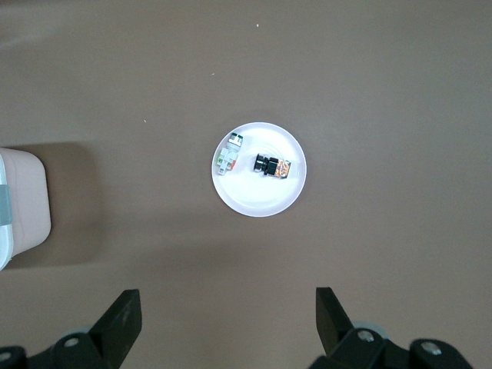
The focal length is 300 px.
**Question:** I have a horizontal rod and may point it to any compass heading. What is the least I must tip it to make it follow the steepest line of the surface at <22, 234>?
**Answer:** 76°

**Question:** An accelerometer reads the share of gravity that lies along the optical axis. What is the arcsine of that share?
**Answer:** 86°

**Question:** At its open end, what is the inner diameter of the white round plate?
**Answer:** 175 mm

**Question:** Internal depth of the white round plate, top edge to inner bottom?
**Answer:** 14 mm

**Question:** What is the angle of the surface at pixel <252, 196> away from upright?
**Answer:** 89°

